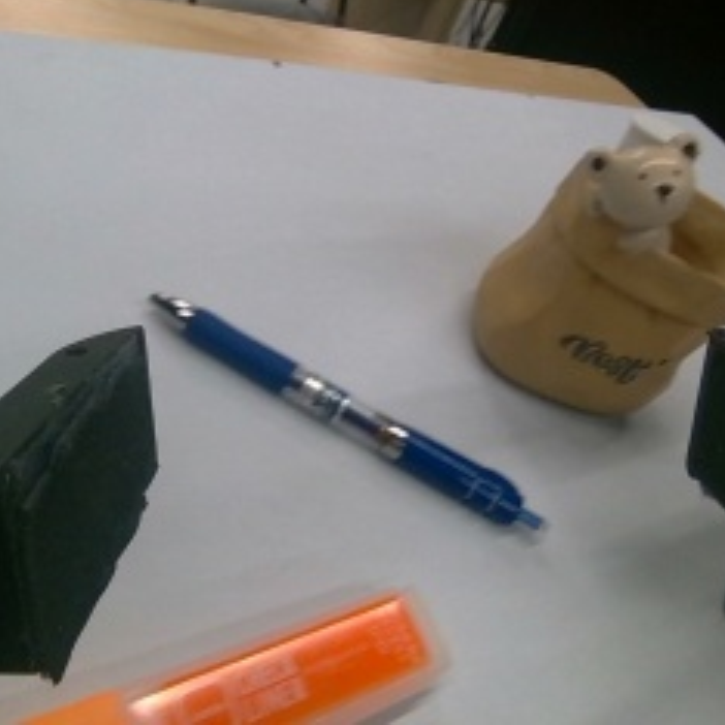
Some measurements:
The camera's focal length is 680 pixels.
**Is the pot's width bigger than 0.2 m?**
No

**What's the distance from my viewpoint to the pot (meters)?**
0.232 m

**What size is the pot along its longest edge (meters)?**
0.105 m

